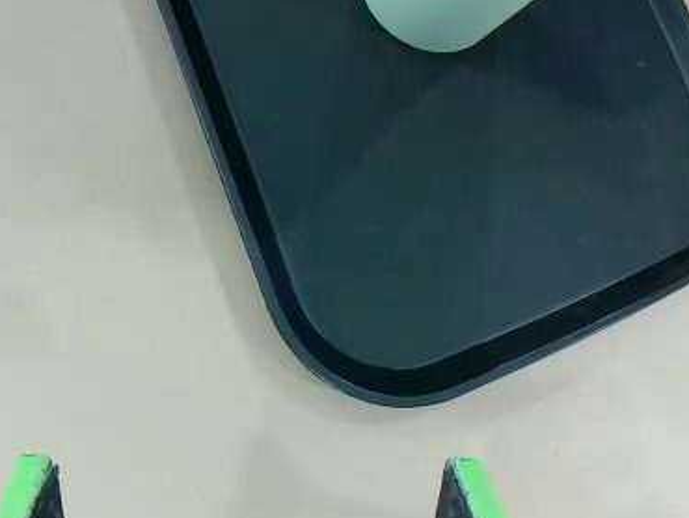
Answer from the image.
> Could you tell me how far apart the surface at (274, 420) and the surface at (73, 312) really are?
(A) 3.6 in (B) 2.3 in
(A)
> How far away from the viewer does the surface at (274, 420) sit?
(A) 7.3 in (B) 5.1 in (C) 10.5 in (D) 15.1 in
(C)
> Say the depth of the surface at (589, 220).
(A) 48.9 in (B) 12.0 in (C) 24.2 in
(B)
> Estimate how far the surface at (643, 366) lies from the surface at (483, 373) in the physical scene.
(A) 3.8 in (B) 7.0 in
(A)
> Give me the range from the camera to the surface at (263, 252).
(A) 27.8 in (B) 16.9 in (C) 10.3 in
(C)
